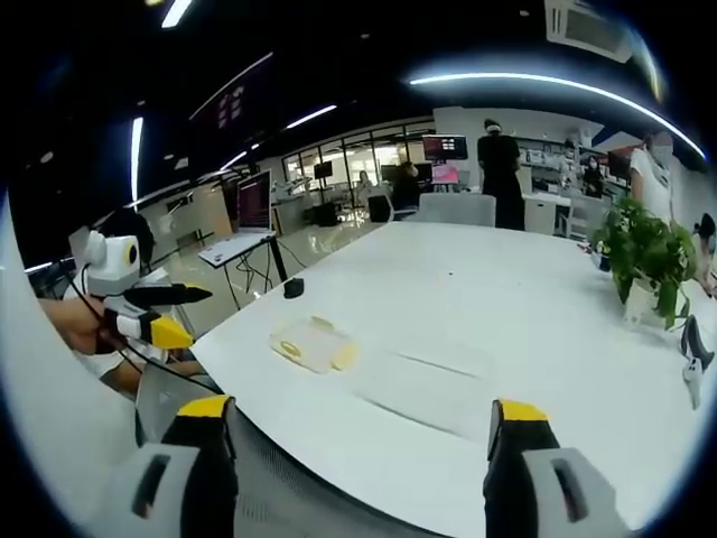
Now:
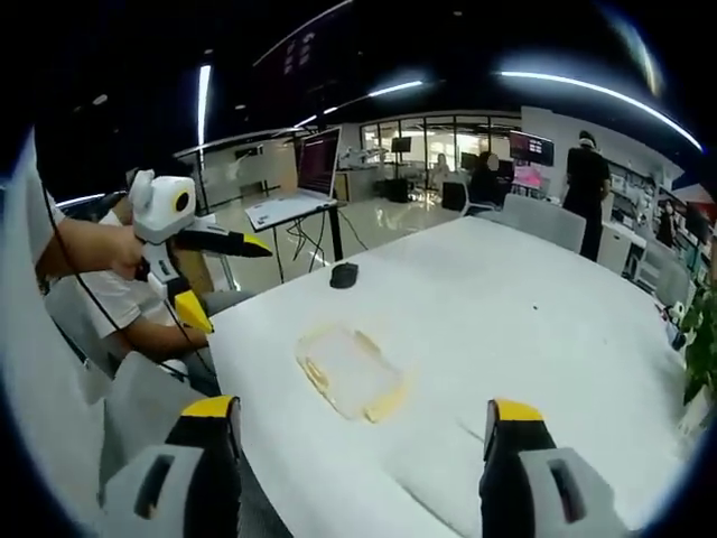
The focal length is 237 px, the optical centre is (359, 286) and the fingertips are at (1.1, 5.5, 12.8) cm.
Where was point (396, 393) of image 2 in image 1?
[351, 349]
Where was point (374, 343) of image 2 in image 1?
[328, 321]
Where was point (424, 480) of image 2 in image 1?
[386, 396]
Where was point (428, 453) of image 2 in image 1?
[383, 378]
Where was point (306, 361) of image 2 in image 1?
[281, 344]
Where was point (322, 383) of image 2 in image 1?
[295, 355]
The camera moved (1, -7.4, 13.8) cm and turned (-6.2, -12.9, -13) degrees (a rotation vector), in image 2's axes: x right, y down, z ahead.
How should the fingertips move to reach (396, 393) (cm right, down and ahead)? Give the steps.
Match in image 1: (351, 349)
Lens distortion: too large to triangulate
Depth ≈ 30.5 cm
Right of the camera ≈ 5.1 cm
Down from the camera ≈ 15.0 cm
From the fingertips = (right, down, depth) - fingertips = (5.1, 15.0, 30.5) - (1.1, 5.5, 12.8) = (4.0, 9.5, 17.7) cm
Between the fingers? no
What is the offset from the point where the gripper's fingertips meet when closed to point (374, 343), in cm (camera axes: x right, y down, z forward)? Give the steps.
Match in image 1: (328, 321)
Lens distortion: small
With the camera's turn undone = (328, 321) rotated by (6.2, 12.9, 13) degrees = (377, 293)
Disparity in y = 293 - 343 = -50 px
Pixels from centre = 293 - 286 = 7 px
Depth = (focal length * move down - pixels from centre * move ahead) / disparity = (237 * (-7.4) - 7 * 13.8) / (-50) = (-1753.8 - 96.6) / (-50) = -1850.4 / (-50) = 37.0 cm
Right of the camera ≈ 2.4 cm
Down from the camera ≈ 9.2 cm
From the fingertips = (right, down, depth) - fingertips = (2.4, 9.2, 37.0) - (1.1, 5.5, 12.8) = (1.3, 3.7, 24.2) cm
Between the fingers? no
